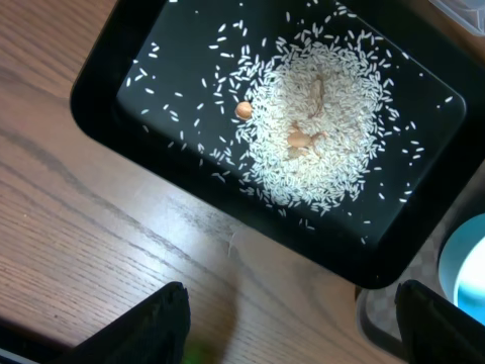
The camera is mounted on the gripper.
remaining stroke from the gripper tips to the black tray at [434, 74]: 21.1 centimeters
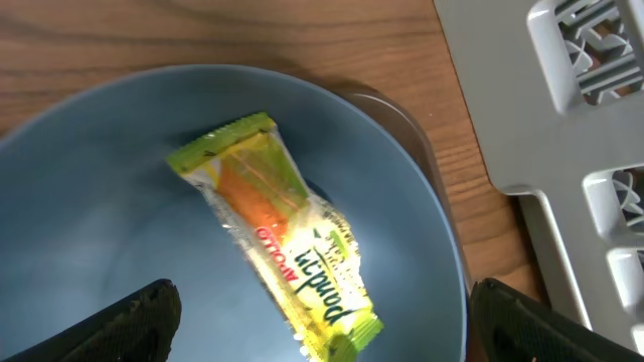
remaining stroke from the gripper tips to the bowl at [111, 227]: 5.4 centimeters
